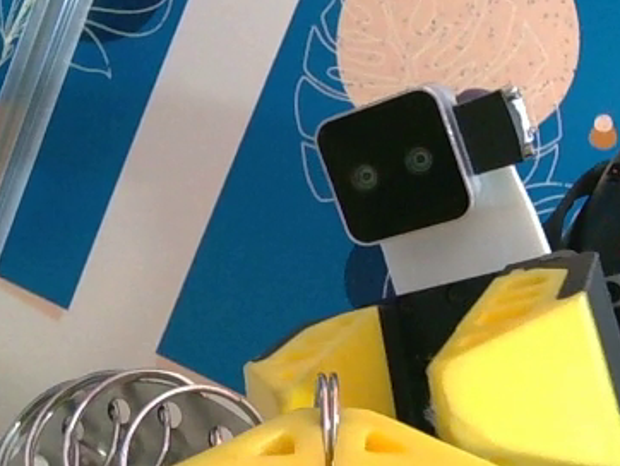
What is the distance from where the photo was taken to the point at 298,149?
0.694 meters

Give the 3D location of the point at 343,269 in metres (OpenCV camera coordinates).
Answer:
(0.035, 0.037, 0.699)

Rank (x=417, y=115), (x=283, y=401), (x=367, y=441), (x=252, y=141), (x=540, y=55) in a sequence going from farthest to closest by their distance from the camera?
(x=252, y=141), (x=540, y=55), (x=417, y=115), (x=283, y=401), (x=367, y=441)

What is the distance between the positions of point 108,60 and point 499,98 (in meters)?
0.605

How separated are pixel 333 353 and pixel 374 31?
0.560 meters

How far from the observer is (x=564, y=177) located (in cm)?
65.4

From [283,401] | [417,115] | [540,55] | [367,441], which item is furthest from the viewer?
[540,55]

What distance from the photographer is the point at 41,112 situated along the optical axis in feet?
2.387

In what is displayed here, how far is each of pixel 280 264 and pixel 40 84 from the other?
1.051 ft

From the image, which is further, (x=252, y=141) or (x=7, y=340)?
(x=7, y=340)

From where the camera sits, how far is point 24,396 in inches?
30.46

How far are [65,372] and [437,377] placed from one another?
0.719 metres

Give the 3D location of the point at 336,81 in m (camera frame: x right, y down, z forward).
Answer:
(0.027, -0.155, 0.681)

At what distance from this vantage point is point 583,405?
0.397 feet

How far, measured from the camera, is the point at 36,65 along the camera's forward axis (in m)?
0.705

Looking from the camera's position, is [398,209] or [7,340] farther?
[7,340]

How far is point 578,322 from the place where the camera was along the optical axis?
126 mm

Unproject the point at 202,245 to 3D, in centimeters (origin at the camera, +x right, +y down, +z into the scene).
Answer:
(-11.4, 1.3, 72.2)

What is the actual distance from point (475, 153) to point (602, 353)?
0.291 ft

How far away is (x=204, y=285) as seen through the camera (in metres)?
0.725

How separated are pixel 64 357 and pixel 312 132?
14.70 inches

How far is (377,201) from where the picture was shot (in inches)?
8.13

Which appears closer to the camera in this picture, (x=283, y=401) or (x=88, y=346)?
(x=283, y=401)
